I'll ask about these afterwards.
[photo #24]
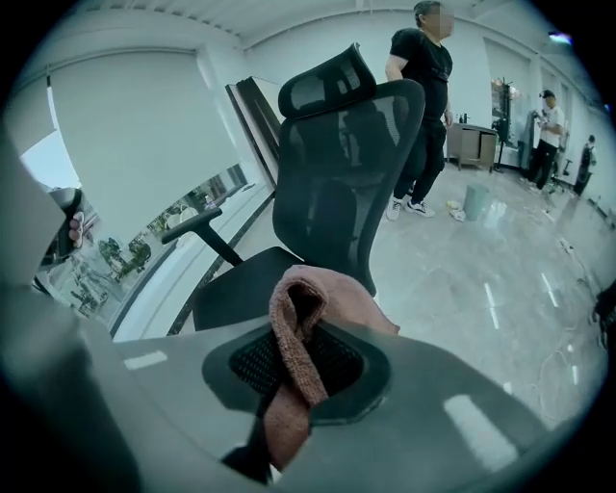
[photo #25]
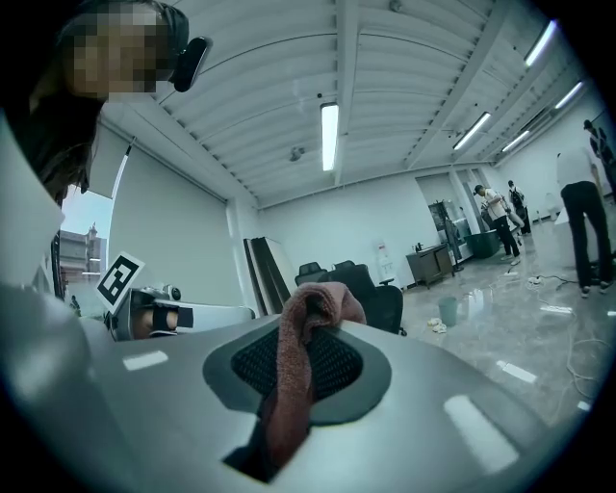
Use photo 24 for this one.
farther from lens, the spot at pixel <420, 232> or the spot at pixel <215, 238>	spot at pixel <420, 232>
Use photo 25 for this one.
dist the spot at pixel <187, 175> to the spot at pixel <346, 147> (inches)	105
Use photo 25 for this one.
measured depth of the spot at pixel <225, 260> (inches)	82
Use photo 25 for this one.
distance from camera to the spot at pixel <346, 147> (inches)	94
